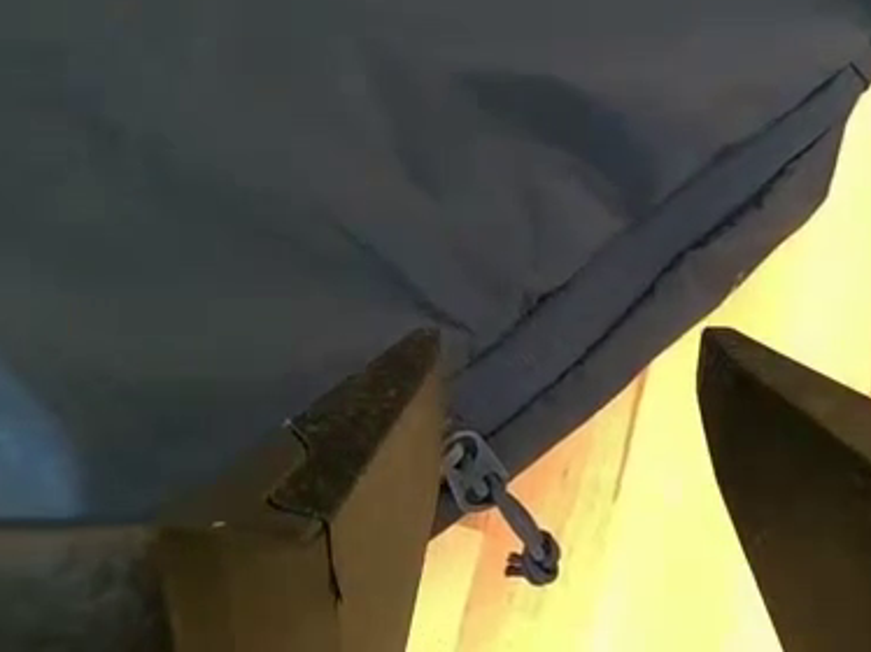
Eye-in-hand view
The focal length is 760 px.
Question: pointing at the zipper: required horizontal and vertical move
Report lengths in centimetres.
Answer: left: 1.8 cm; down: 4.0 cm

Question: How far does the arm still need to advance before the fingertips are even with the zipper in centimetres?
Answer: approx. 2.6 cm

